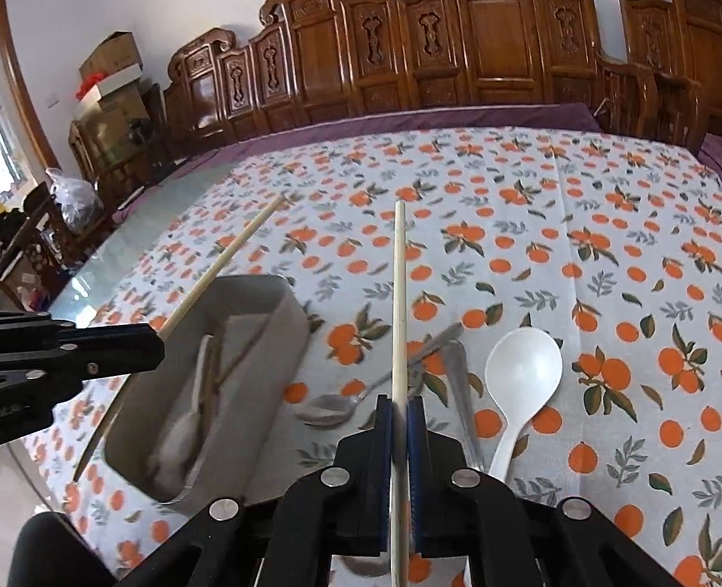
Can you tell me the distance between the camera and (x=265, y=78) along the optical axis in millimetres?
1364

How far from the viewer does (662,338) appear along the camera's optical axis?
0.685 ft

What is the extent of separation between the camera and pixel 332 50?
1.19 metres

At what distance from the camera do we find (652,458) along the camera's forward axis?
15.2cm

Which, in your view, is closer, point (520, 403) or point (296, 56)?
point (520, 403)

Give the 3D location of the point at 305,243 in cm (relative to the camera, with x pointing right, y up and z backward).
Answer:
(-6.9, 6.2, -43.6)

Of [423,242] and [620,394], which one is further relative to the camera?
[423,242]

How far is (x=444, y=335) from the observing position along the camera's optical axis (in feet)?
0.91

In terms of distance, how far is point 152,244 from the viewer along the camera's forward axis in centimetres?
62.4

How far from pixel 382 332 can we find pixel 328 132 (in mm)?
1109

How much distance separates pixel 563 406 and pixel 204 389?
0.30m

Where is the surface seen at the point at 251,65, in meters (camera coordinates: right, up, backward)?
(-0.530, 1.055, -1.352)

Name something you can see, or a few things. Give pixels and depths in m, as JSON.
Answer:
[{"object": "tablecloth", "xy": [661, 335], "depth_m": 0.211}, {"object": "white spoon", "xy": [522, 369], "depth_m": 0.216}]

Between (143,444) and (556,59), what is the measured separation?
139.9cm

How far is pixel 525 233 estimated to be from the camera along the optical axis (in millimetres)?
342

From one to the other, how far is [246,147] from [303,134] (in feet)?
1.02

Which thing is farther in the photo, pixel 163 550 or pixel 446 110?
pixel 446 110

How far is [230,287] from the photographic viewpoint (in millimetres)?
341
